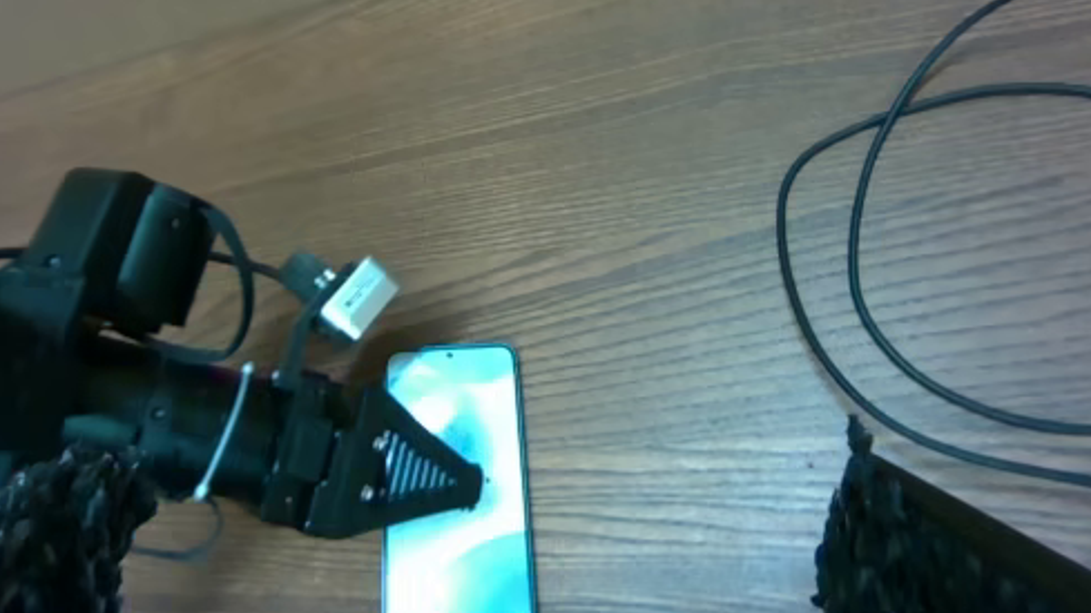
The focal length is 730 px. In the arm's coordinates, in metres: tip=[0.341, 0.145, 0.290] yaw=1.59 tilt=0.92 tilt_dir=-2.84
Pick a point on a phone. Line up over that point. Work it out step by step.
Phone: at (460, 585)
Spot straight below the gripper: (696, 544)
Offset right in the picture ≈ -0.121 m
Offset up in the picture ≈ -0.020 m
Picture right, in the arm's axes = (cos(yaw), sin(yaw)) = (cos(1.59), sin(1.59)) = (-0.019, 1.000)
Picture up, in the arm's axes = (-sin(yaw), cos(yaw)) = (-1.000, -0.019)
Move = offset right × picture right + offset up × picture up = -0.121 × (-0.019, 1.000) + (-0.020) × (-1.000, -0.019) = (0.022, -0.121) m
Goal = tip + move = (0.341, 0.145) + (0.022, -0.121) = (0.363, 0.024) m
Distance to move = √(0.022² + (-0.121)²) = 0.123 m
Lined up already (within 0.02 m)? 0.123 ≥ 0.02, so no
